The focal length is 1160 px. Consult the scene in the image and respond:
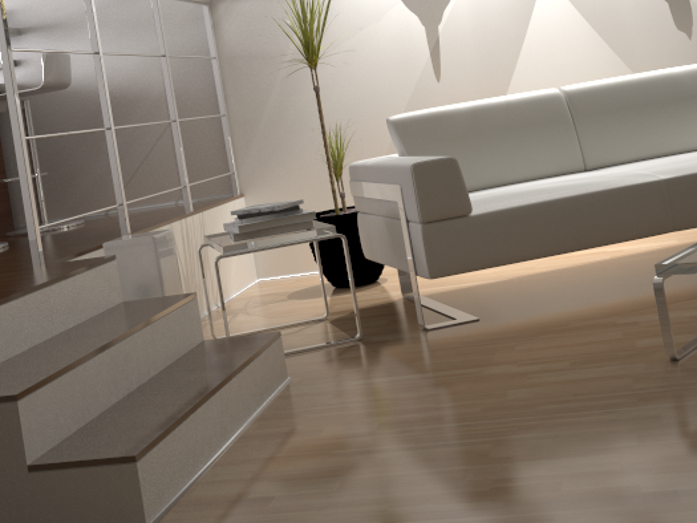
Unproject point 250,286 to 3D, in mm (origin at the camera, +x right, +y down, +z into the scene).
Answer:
(-492, 118, 5884)

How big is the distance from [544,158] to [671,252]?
70 centimetres

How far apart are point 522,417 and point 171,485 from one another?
842mm

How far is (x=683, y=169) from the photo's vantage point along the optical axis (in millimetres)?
4185

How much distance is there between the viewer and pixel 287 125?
589 cm

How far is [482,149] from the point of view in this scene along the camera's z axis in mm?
4590

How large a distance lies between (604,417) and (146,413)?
1.06 m

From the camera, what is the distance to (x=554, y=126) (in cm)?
466

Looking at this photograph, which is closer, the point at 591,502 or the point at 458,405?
the point at 591,502

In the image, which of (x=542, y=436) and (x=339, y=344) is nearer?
(x=542, y=436)

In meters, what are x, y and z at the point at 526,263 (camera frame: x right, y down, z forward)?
(0.77, 0.00, 5.22)

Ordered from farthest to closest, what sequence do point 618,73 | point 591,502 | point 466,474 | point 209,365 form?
point 618,73 → point 209,365 → point 466,474 → point 591,502

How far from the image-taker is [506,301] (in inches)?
173

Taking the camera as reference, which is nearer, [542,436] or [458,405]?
[542,436]

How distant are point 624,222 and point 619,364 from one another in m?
0.95

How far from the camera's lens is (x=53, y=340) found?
3170mm

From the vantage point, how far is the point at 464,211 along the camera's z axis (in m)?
3.94

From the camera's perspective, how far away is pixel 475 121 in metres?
4.61

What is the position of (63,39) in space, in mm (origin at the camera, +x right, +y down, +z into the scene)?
(-1529, -1179, 6059)

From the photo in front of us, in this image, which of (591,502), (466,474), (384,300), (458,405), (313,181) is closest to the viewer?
(591,502)

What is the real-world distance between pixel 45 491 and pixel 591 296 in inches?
90.3

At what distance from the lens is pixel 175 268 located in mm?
4038

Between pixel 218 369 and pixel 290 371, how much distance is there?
0.60 meters
